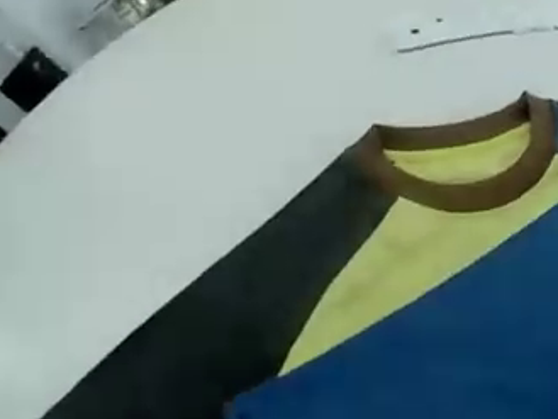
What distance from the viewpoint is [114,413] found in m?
0.211

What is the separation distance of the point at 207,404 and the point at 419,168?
0.640 feet

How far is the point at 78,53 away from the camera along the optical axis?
2149mm

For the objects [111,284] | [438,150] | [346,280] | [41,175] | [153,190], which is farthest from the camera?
[41,175]

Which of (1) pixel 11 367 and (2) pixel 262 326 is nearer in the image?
(2) pixel 262 326

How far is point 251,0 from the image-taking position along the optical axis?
1.713 ft

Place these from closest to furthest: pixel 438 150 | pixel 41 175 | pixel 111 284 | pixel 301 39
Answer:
pixel 438 150, pixel 111 284, pixel 301 39, pixel 41 175

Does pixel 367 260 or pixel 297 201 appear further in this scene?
pixel 297 201

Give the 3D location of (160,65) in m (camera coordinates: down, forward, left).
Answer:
(-0.241, 0.530, 0.181)

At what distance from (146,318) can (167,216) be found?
0.095 m

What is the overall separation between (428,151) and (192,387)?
214 millimetres

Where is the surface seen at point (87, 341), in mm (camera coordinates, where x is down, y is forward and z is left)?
(112, 266, 167)

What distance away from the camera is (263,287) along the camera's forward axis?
0.219m

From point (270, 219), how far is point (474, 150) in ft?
0.477

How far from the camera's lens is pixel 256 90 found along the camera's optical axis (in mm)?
353

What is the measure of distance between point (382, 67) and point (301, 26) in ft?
0.499

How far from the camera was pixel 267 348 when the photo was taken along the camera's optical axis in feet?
0.635

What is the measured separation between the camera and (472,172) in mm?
198

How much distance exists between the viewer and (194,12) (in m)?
0.628

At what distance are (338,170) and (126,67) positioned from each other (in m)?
0.571

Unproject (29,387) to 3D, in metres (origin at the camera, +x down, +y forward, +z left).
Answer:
(0.175, 0.270, 0.255)

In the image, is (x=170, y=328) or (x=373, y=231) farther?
(x=170, y=328)

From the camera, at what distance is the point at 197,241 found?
0.888 ft
